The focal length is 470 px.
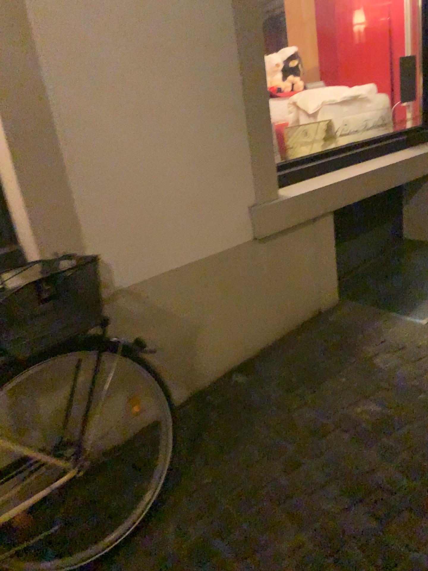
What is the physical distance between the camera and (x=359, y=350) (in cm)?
226

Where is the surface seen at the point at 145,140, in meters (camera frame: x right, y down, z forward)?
(-0.25, -0.52, 1.77)

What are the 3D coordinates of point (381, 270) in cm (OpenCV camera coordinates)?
(107, -6, 300)

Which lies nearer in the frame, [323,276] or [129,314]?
[129,314]

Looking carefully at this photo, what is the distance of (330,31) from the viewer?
3.89 m

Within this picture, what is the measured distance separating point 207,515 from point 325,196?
64.1 inches

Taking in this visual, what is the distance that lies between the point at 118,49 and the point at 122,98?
0.52ft

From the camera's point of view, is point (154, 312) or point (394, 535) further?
point (154, 312)

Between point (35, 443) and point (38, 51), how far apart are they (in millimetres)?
1312

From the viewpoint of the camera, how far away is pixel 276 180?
8.41 ft

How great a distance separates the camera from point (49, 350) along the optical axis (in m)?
1.28

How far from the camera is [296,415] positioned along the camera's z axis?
1925 mm

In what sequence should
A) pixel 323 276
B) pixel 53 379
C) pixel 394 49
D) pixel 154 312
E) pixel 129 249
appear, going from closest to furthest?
pixel 53 379, pixel 129 249, pixel 154 312, pixel 323 276, pixel 394 49

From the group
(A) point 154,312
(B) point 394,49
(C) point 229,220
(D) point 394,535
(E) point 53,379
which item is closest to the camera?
(D) point 394,535

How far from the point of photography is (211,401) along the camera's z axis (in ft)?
6.89

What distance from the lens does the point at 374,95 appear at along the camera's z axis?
3.43m

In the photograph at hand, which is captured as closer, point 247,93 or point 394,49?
point 247,93

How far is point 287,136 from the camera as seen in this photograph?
308 centimetres

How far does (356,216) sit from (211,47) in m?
1.59

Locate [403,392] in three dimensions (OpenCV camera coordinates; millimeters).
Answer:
(781, 464, 1941)

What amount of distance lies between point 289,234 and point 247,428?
986 millimetres

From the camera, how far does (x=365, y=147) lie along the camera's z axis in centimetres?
305

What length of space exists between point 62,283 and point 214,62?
1207 mm
